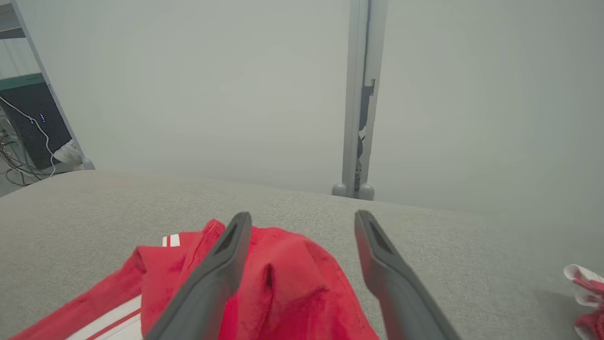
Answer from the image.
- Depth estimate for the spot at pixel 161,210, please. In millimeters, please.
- ~373 mm.
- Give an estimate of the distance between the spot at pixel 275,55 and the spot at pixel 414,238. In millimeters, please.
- ~510 mm.
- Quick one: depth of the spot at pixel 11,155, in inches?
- ~56.5 in.
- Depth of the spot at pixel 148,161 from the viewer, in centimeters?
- ~88.9 cm.
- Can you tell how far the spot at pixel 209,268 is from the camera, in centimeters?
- ~7.3 cm.
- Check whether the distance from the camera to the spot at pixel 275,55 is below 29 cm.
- No.
